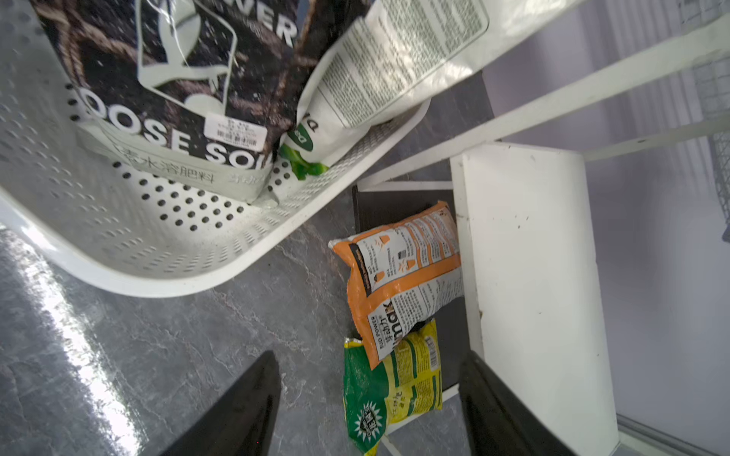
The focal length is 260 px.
the white shelf board at (529,276) left/right from fingers: Right 0.132 m
end effector advance needed to reach the green-and-yellow bag at (391,388): 0.112 m
the orange fertilizer bag at (398,276) lateral side vs the fingertips: Right
